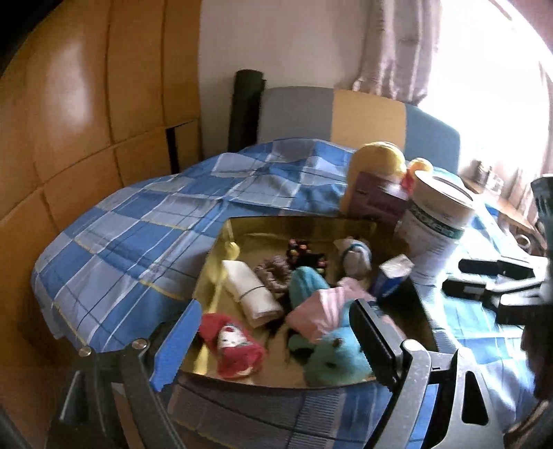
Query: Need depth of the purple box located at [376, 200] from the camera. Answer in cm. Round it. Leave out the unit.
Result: 34
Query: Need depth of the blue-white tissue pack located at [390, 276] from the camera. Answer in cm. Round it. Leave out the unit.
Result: 22
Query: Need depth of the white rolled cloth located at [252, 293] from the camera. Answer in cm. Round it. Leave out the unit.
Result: 26
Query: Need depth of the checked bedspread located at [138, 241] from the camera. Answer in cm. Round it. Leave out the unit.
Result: 40
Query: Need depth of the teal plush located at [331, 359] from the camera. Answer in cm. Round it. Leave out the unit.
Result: 17
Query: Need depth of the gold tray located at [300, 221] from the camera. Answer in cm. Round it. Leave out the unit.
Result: 38
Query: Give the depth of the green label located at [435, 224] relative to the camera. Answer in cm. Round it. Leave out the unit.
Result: 25
